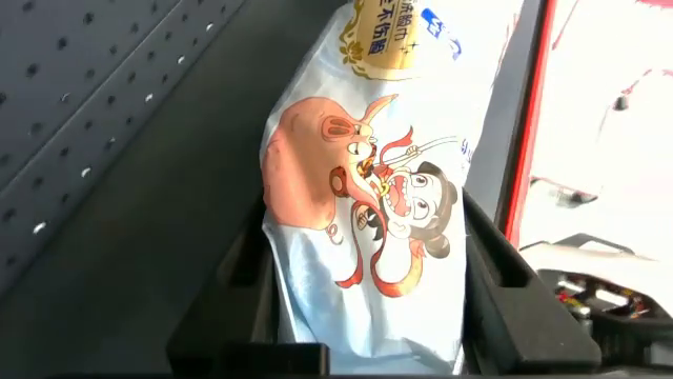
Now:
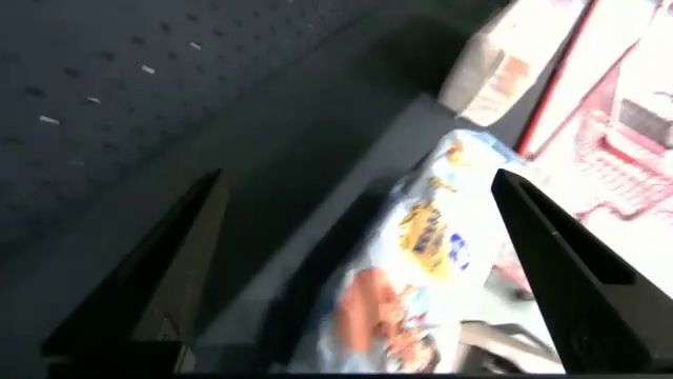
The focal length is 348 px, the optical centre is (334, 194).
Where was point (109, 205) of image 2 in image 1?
[55, 280]
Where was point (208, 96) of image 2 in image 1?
[127, 108]
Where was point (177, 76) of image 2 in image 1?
[64, 99]
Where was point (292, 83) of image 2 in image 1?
[233, 55]
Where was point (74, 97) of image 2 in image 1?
out of view
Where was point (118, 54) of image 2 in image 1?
out of view
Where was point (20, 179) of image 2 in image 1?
out of view
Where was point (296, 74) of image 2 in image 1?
[234, 42]
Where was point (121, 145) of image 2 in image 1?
[33, 208]
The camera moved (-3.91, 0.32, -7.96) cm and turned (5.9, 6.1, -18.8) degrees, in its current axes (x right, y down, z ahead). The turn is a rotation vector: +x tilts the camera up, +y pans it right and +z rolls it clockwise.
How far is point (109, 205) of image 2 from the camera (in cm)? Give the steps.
In image 1: (55, 280)
Lens distortion: small
With the camera's turn undone = (55, 280) rotated by (-5.9, -6.1, 18.8) degrees = (-39, 215)
Disparity in x = -39 - 109 = -148 px
Pixels from centre = -39 - 334 = -373 px
Depth = (focal length * move right - pixels from centre * move ahead) / disparity = (348 * (-3.91) - (-373) * (-7.96)) / (-148) = (-1360.68 - 2969.08) / (-148) = -4329.76 / (-148) = 29.3 cm
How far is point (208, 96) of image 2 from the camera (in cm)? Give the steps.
In image 1: (127, 108)
Lens distortion: small
With the camera's turn undone = (127, 108) rotated by (-5.9, -6.1, 18.8) degrees = (117, 70)
Disparity in x = 117 - 208 = -91 px
Pixels from centre = 117 - 334 = -217 px
Depth = (focal length * move right - pixels from centre * move ahead) / disparity = (348 * (-3.91) - (-217) * (-7.96)) / (-91) = (-1360.68 - 1727.32) / (-91) = -3088 / (-91) = 33.9 cm
